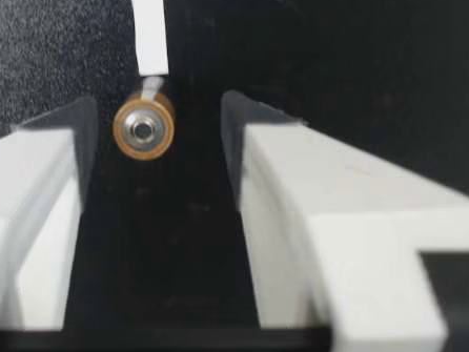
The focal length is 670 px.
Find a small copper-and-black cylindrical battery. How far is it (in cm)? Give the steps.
Location: (145, 120)
Endpoints: (115, 116), (173, 119)
Span in pixels = sqrt((173 - 115)^2 + (119 - 116)^2) = 58 px
True span ≈ 1.3 cm
Distance = focal length * true span / span in pixels = 670 * 1.3 / 58 = 15.0 cm
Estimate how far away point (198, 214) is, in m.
0.203
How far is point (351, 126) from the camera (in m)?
0.196
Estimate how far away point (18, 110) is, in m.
0.201
